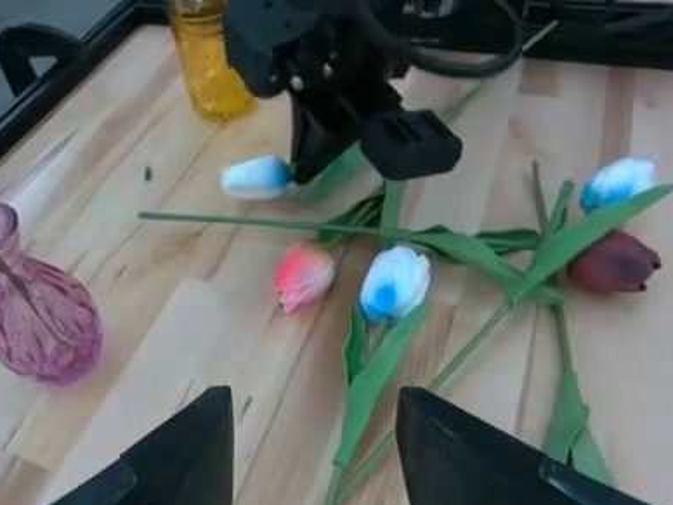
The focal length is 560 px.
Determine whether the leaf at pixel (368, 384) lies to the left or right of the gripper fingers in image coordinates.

Right

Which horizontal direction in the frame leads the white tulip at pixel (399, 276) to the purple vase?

Left

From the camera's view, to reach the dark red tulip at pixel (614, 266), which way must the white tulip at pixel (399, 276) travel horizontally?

Right

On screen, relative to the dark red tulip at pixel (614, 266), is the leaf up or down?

Down

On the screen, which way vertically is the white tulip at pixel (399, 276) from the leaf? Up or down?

Up

